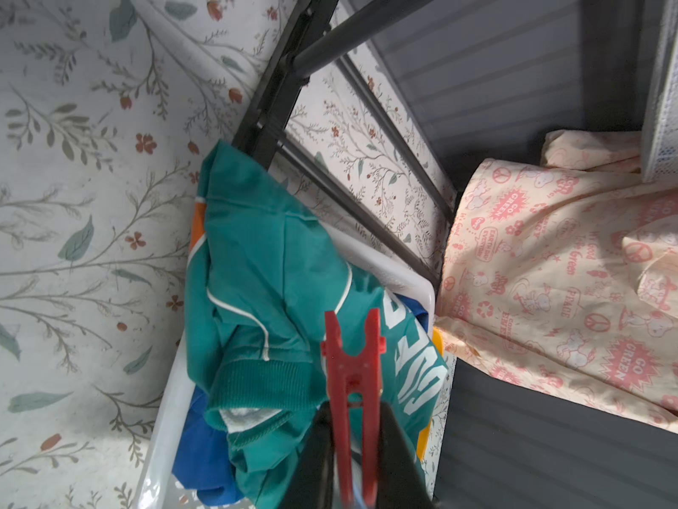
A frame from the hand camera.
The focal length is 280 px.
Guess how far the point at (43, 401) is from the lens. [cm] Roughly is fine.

about 22 centimeters

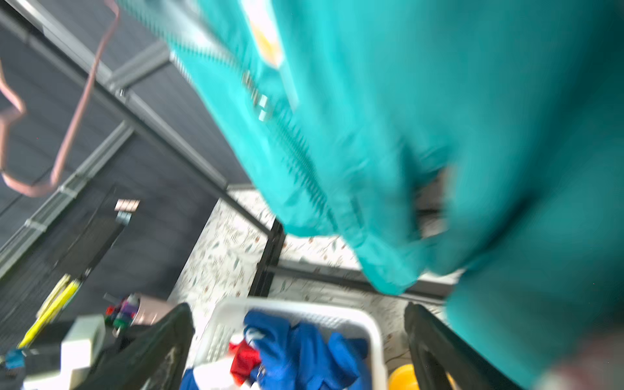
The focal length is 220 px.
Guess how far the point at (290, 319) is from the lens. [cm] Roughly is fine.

about 42 centimeters

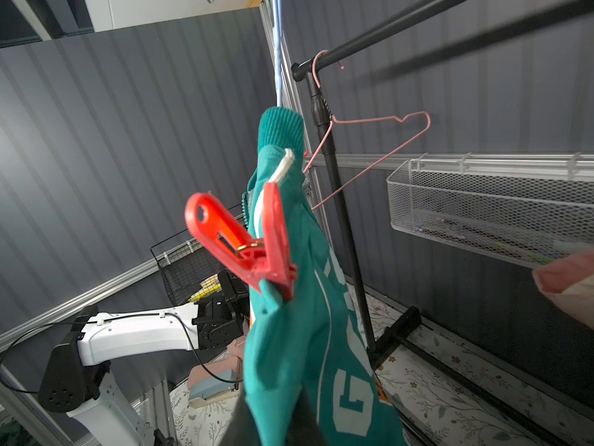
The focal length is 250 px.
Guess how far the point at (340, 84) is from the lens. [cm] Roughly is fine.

about 69 centimeters

